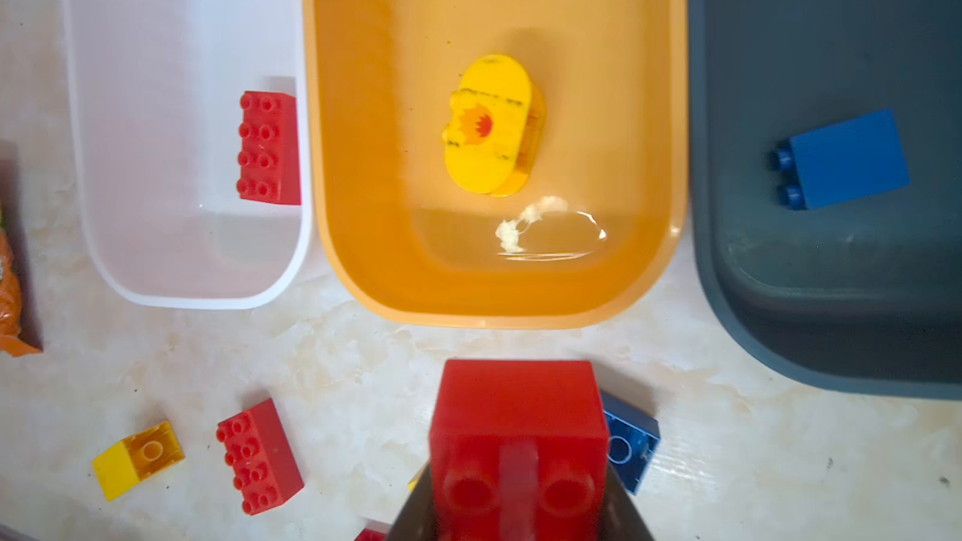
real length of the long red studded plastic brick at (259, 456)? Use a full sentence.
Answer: The estimated length of the long red studded plastic brick at (259, 456) is 6.3 centimetres.
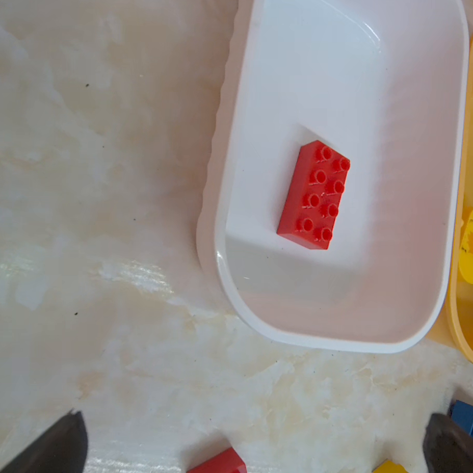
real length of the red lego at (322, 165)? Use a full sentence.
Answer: The estimated length of the red lego at (322, 165) is 6.6 centimetres.
